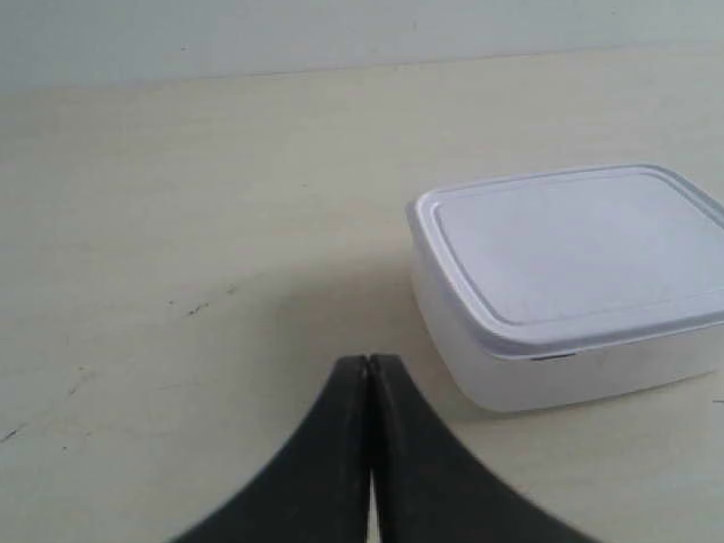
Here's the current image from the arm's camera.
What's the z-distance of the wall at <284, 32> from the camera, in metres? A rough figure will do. 0.60 meters
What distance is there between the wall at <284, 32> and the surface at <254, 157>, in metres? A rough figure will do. 0.19 meters
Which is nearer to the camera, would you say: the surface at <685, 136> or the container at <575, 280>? The container at <575, 280>
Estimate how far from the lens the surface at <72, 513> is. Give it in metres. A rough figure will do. 0.26 meters
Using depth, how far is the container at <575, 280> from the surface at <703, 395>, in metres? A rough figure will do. 0.10 meters
